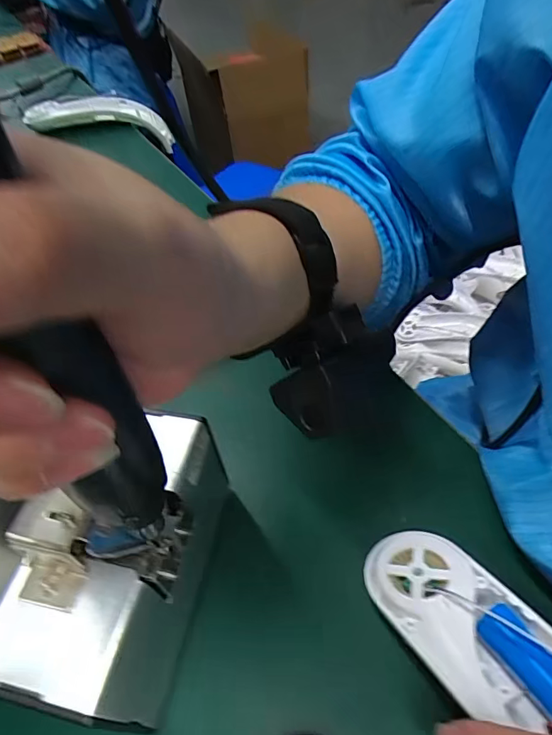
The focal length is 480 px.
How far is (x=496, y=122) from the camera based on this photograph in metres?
0.211

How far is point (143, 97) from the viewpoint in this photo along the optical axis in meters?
1.309

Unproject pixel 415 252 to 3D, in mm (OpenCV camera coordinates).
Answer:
(79, -65, 272)

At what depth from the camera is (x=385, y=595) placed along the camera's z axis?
230 mm

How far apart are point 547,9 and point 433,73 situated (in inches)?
2.75

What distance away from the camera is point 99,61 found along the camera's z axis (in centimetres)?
121.3

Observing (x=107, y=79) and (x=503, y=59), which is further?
(x=107, y=79)

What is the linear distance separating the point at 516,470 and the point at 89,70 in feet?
4.671

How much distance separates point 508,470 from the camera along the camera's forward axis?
0.266 meters

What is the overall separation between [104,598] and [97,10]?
129.3cm

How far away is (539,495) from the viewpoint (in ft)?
0.798

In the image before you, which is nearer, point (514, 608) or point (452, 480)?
point (514, 608)

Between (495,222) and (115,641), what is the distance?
0.880ft

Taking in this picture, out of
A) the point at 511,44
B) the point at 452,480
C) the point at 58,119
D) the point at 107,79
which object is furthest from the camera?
the point at 107,79

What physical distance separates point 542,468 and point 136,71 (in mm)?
1385

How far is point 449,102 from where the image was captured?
0.223 metres

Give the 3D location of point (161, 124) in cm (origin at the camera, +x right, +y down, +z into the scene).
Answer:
(-15.7, -33.5, 65.9)

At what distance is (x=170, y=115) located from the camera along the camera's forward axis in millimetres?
1421

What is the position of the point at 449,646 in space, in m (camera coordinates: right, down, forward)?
(0.076, 0.122, 0.209)

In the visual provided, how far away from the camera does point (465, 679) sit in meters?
0.200

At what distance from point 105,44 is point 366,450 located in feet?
4.264

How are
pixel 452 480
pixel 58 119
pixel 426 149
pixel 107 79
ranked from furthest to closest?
1. pixel 107 79
2. pixel 58 119
3. pixel 452 480
4. pixel 426 149

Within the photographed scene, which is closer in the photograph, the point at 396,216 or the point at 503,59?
the point at 503,59
